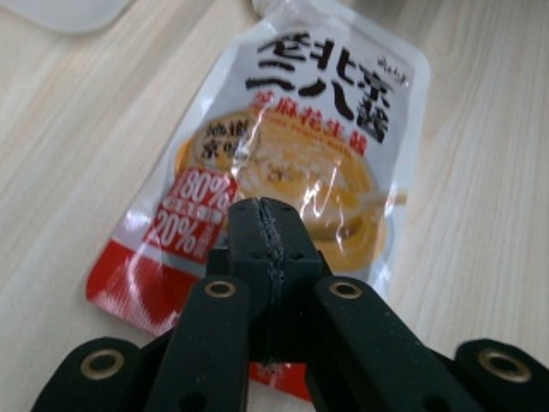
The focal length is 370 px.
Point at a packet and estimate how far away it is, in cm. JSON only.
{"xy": [297, 133], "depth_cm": 13.0}
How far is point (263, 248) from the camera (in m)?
0.080
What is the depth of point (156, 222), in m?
0.122
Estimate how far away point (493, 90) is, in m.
0.175
